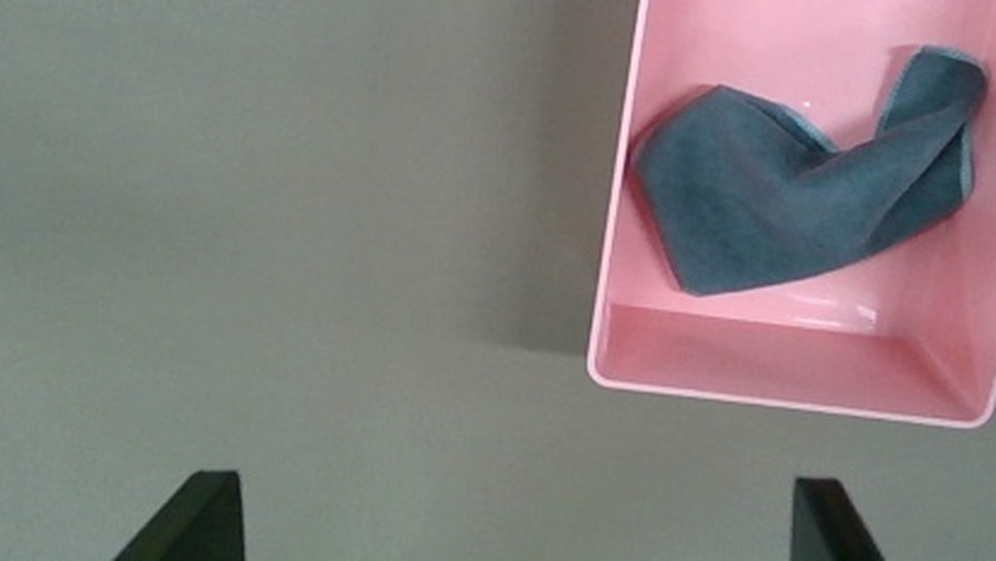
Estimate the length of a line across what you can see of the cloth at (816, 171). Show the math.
Physical size ≈ 20.7 cm
Opposite edges: (649, 204), (969, 142)
Size in pixels = √((969 - 649)² + (204 - 142)²) = 326 px
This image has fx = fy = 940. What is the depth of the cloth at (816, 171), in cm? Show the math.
Depth = focal length · physical size / size in pixels = 940 · 20.7 / 326 = 59.7 cm
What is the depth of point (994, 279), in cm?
55.6
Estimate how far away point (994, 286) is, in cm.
55.5
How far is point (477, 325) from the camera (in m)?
0.636
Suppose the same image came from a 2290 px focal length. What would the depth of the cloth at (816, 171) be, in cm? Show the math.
Depth = focal length · physical size / size in pixels = 2290 · 20.7 / 326 = 145.4 cm
